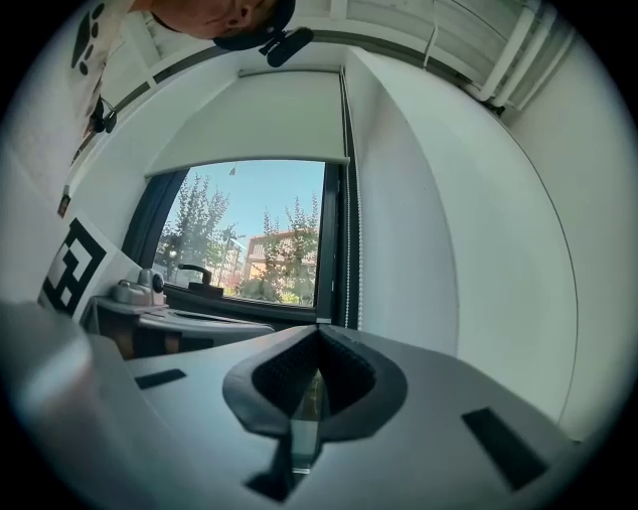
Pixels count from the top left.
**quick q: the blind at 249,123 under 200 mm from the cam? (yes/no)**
No.

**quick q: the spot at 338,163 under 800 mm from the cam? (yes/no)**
Yes.

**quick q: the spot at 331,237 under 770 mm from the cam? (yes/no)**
Yes.

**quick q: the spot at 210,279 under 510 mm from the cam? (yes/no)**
Yes.

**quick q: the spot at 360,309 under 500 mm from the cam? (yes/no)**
Yes.

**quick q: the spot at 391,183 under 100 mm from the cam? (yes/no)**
No.

